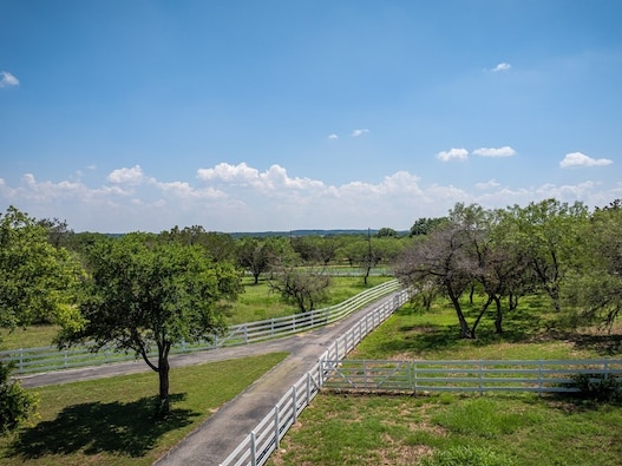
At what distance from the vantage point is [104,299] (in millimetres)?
15096

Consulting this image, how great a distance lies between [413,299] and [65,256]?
28200 mm

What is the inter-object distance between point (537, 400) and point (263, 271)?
58964mm

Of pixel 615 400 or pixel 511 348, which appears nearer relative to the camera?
pixel 615 400

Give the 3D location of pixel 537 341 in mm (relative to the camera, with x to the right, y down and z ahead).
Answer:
(12411, 5947, 23738)

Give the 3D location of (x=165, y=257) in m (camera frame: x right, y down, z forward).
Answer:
(-5.30, 0.91, 16.12)

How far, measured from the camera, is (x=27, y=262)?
37.8 feet

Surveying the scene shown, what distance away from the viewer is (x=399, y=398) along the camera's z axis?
16.8m

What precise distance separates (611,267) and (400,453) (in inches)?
533

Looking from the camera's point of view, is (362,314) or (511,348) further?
(362,314)

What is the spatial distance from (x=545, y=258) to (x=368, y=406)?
70.8 ft

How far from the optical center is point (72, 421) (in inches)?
642

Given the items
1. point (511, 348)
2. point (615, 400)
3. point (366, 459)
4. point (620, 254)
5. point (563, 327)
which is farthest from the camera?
point (563, 327)

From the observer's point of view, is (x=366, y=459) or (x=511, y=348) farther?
(x=511, y=348)

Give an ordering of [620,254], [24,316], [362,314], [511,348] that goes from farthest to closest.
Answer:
[362,314] > [511,348] > [620,254] > [24,316]

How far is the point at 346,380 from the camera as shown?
18.0 metres

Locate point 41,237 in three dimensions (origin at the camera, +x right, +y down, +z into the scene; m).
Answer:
(-7.88, 0.14, 13.00)

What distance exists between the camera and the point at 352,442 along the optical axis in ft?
42.4

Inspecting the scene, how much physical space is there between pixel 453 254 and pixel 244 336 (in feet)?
44.0

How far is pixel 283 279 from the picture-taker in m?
35.2

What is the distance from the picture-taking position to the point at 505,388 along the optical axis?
52.8ft

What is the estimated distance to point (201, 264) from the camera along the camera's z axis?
17120 mm

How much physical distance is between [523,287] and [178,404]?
22.0 meters
